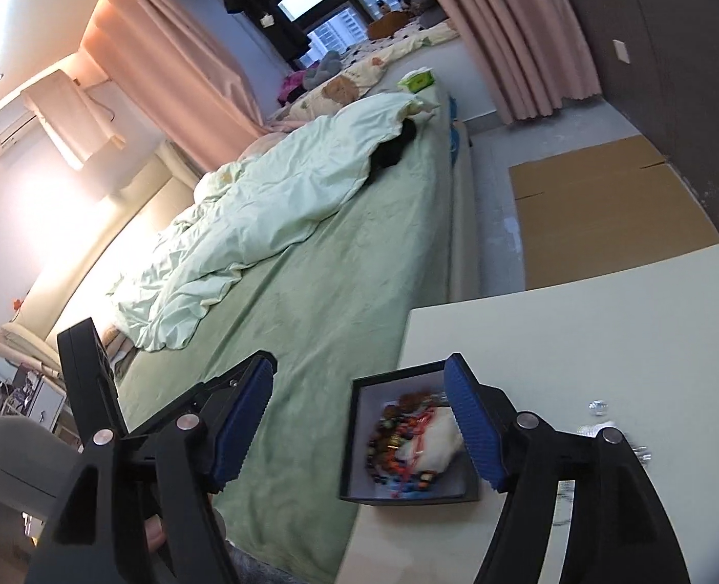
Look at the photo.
[request] How far is it from the point at (391, 420) over to the point at (331, 215)?
1) 107.0 centimetres 2) 54.0 centimetres
[reply] 2
[request] What is the depth value of the point at (417, 36)?
1) 216.3 centimetres 2) 119.2 centimetres
[reply] 2
[request] Checking: how far is the point at (296, 13) from my camera right now?
1) 46.4 centimetres 2) 183.7 centimetres 3) 365.5 centimetres 4) 92.3 centimetres
[reply] 2
[request] What's the distance to the point at (163, 164) from the camera position?
1) 202.0 centimetres 2) 81.3 centimetres 3) 51.6 centimetres 4) 128.1 centimetres
[reply] 1
[request] Say whether the point at (622, 340) is located less than 44 centimetres from the camera that shot this.
1) Yes 2) No
[reply] 1
